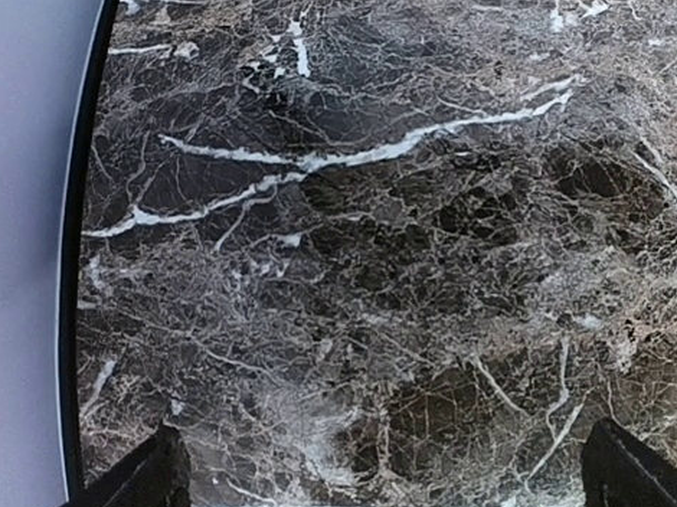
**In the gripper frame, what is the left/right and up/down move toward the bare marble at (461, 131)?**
That's 1.6 in to the right and 0.6 in up.

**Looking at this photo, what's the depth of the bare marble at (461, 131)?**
Maybe 9.7 in.

